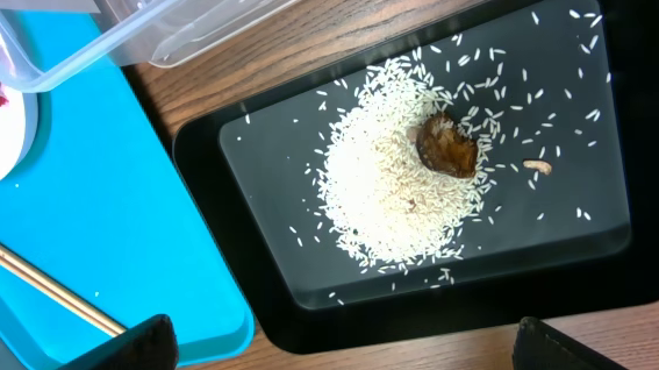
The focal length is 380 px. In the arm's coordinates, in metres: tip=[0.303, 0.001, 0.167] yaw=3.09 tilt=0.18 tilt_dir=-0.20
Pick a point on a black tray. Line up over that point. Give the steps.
Black tray: pixel (574, 265)
Going straight down, the gripper lands at: (391, 152)
Offset right in the picture ≈ 0.129 m
Offset up in the picture ≈ -0.071 m
Picture right, in the arm's axes = (cos(yaw), sin(yaw)) = (cos(3.09), sin(3.09)) = (-0.999, 0.052)
Picture up, in the arm's axes = (-sin(yaw), cos(yaw)) = (-0.052, -0.999)
Move = offset right × picture right + offset up × picture up = 0.129 × (-0.999, 0.052) + (-0.071) × (-0.052, -0.999) = (-0.125, 0.078) m
New position = tip + move = (0.303, 0.001) + (-0.125, 0.078) = (0.178, 0.079) m
Length of the move = √((-0.125)² + 0.078²) = 0.147 m
Lined up before the move (within 0.02 m)? 0.147 ≥ 0.02, so no
